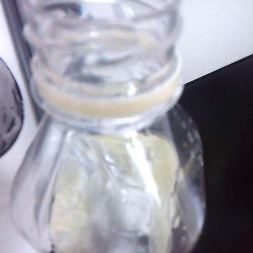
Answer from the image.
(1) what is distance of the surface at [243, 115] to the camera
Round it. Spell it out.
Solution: Twenty-one centimetres
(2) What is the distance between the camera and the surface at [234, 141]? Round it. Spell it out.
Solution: Twenty-one centimetres
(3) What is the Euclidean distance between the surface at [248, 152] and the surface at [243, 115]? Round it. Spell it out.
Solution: Three centimetres
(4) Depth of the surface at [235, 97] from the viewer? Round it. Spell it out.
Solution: Twenty-one centimetres
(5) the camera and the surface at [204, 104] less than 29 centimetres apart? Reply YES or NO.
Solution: YES
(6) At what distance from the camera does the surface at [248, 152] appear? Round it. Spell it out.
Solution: Twenty centimetres
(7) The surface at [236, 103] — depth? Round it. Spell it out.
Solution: Twenty-one centimetres
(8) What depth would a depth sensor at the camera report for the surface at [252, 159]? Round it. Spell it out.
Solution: Twenty centimetres
